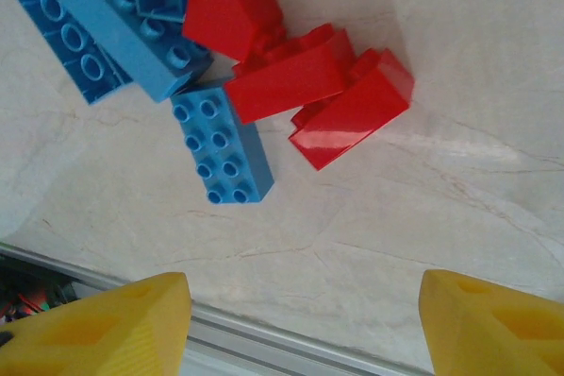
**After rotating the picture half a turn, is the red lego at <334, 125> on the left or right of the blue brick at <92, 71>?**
left

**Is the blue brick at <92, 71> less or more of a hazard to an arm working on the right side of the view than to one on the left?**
less

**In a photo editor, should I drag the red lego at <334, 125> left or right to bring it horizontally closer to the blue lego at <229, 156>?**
left

